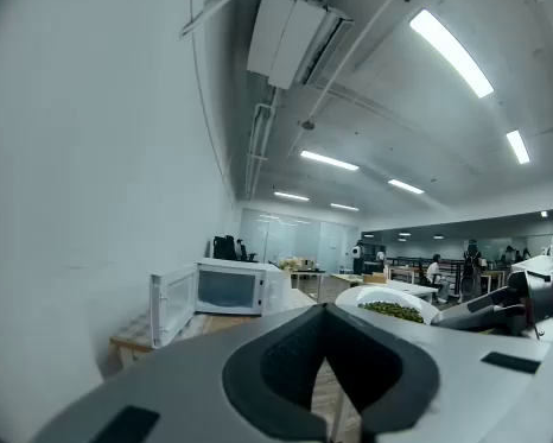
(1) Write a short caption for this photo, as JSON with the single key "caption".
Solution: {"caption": "A gripper's view of a large indoor workspace with tables and people in the background"}
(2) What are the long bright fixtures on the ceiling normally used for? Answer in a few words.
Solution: Lighting the room
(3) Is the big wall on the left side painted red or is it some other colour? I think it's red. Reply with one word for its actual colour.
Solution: White
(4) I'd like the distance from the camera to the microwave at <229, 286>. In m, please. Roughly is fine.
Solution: Around 0.9 m.
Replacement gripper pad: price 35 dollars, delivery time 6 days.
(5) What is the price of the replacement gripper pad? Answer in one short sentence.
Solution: The replacement gripper pad costs 35 dollars.
